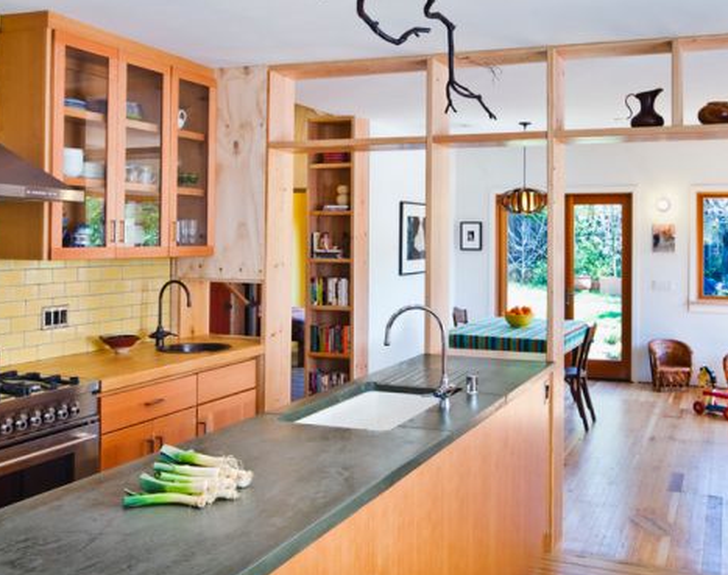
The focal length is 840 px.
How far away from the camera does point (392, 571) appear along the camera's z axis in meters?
2.19

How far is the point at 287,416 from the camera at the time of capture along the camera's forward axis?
2803 millimetres

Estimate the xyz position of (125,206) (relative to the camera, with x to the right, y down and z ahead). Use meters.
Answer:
(-1.17, -0.40, 4.13)

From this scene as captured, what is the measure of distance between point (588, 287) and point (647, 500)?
4.85 m

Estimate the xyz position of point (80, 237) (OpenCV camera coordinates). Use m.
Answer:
(-1.31, -0.23, 3.90)

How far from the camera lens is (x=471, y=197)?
10230 mm

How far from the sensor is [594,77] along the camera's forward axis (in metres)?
5.23

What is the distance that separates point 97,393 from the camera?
11.6ft

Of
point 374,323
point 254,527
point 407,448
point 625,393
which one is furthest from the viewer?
point 625,393

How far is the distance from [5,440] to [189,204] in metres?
1.87

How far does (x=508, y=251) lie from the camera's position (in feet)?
33.3

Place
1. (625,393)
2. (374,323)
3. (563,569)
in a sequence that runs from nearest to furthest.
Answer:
(563,569) → (374,323) → (625,393)

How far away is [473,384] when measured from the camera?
10.6ft

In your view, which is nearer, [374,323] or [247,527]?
[247,527]

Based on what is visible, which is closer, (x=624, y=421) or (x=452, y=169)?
(x=624, y=421)

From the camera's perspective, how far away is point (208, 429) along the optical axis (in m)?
4.25

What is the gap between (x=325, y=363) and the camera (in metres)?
7.01

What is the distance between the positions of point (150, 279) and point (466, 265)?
19.5ft

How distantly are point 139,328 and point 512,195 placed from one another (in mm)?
4230

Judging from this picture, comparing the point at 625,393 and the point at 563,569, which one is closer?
the point at 563,569

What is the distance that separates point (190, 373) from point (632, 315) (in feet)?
21.2

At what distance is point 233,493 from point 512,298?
335 inches

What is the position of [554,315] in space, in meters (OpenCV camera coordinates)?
(0.94, 0.14, 4.15)
